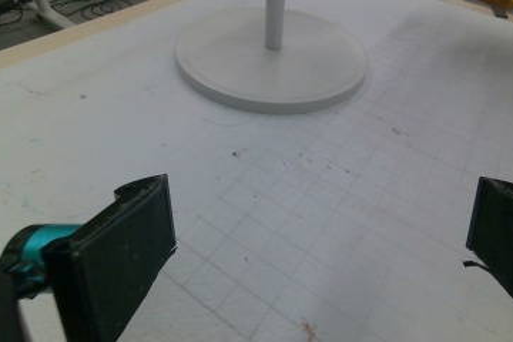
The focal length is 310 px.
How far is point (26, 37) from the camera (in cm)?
147.1
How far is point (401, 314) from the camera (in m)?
0.174
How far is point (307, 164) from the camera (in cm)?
24.5
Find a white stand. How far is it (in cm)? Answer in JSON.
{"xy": [270, 64], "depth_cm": 31.8}
